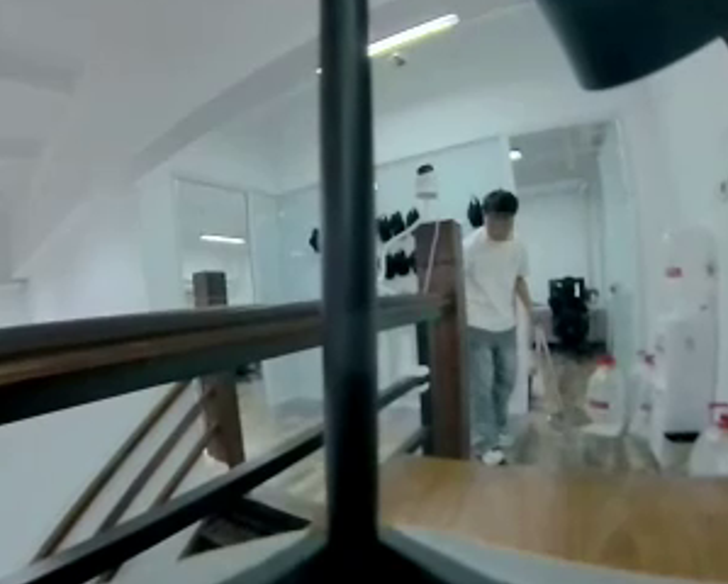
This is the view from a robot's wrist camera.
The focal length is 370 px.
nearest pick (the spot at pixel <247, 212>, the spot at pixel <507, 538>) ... the spot at pixel <507, 538>
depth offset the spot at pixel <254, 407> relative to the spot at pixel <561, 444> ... 1.13m
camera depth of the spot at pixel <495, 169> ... 3.34m
